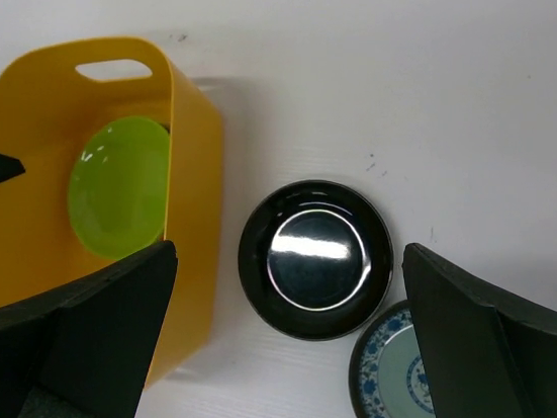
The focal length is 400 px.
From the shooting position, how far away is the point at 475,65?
0.358 meters

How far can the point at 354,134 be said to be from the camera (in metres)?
0.389

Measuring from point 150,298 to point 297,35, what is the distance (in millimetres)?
366

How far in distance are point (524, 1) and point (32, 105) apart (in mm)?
495

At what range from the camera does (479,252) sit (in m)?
0.342

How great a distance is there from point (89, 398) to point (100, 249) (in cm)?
35.9

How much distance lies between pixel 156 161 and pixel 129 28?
185mm

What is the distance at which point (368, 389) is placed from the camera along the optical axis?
35.5 cm

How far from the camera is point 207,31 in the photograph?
1.497ft

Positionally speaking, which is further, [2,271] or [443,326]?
[2,271]

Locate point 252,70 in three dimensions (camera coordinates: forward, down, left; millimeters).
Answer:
(433, -152, 28)

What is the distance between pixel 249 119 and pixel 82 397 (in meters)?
0.363

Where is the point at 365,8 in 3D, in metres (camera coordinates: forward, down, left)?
(0.398, -0.207, -0.090)

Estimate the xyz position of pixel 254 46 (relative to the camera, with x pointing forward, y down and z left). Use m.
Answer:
(0.435, -0.180, 0.026)

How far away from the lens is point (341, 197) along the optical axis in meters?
0.371

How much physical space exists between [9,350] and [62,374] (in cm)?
1.8

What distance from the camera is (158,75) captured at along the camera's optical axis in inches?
15.65

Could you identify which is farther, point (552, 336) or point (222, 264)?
point (222, 264)

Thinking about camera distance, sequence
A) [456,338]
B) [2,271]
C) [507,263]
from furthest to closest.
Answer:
[2,271], [507,263], [456,338]

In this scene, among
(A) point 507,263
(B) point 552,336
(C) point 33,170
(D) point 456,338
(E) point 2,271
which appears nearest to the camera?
(B) point 552,336

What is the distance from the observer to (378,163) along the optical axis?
0.378 m

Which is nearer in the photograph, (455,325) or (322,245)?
(455,325)

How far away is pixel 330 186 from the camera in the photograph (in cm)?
37.3
